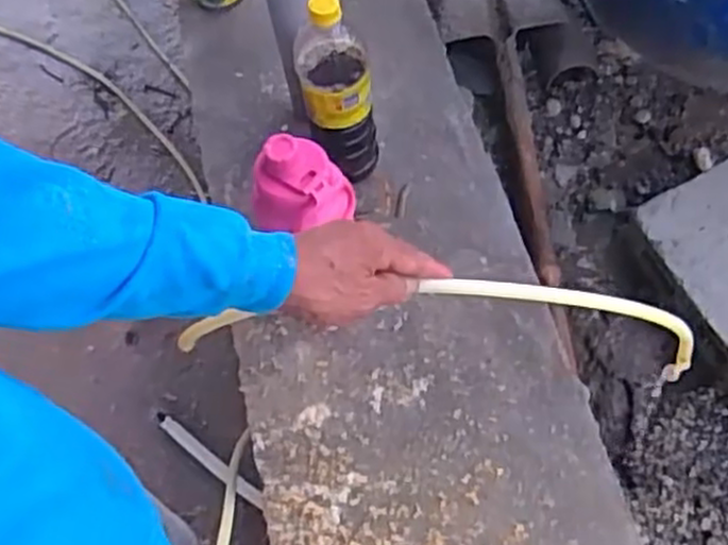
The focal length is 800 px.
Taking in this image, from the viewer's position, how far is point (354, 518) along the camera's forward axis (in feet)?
2.656

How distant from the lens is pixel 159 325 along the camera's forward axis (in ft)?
4.768

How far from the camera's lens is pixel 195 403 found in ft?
4.448

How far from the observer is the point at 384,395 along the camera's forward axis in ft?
2.842

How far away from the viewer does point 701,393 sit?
110.8cm

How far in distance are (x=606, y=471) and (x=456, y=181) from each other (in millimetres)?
386

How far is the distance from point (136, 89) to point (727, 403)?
1286mm

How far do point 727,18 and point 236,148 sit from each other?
740 mm

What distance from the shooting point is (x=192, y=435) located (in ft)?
4.365

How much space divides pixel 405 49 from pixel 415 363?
1.500 ft

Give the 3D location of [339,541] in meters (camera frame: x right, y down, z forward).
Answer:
(-0.024, 0.264, 0.800)

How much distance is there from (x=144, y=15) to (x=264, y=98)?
92.5cm

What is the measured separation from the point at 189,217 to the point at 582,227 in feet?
2.972

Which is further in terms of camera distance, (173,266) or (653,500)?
(653,500)

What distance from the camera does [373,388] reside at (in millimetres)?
871

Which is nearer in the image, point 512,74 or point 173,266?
point 173,266

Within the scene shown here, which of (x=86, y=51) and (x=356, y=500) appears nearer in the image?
(x=356, y=500)

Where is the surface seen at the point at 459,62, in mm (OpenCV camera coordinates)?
(168, -369, 1387)

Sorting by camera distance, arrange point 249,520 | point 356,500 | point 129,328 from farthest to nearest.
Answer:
point 129,328 → point 249,520 → point 356,500

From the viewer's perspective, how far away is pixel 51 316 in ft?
1.418

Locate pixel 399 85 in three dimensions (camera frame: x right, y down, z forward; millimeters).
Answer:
(47, -250, 1061)

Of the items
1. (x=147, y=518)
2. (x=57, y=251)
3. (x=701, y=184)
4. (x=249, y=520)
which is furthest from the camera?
(x=249, y=520)

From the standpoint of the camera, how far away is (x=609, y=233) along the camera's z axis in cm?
124.5
